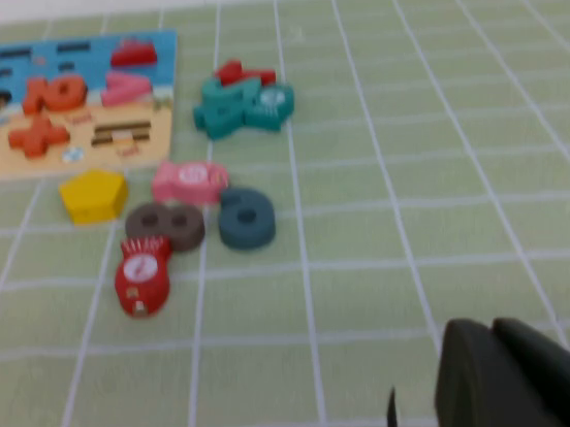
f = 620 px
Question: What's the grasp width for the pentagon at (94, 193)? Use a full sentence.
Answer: To grasp the pentagon at (94, 193), the gripper must open about 1.4 in.

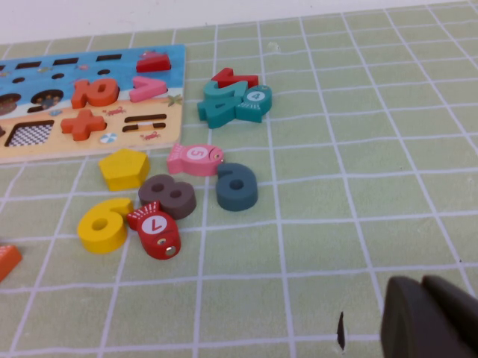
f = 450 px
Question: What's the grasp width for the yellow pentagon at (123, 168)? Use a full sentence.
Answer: To grasp the yellow pentagon at (123, 168), the gripper must open about 1.3 in.

